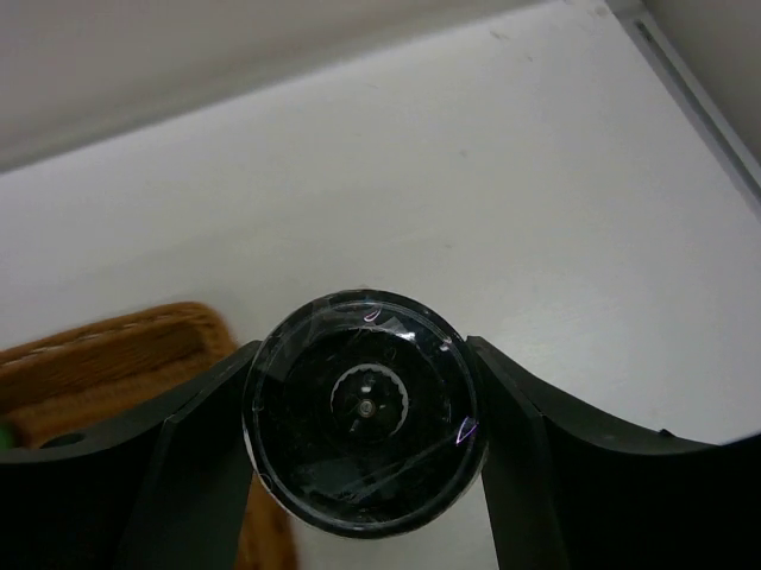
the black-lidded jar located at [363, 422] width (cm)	5.7
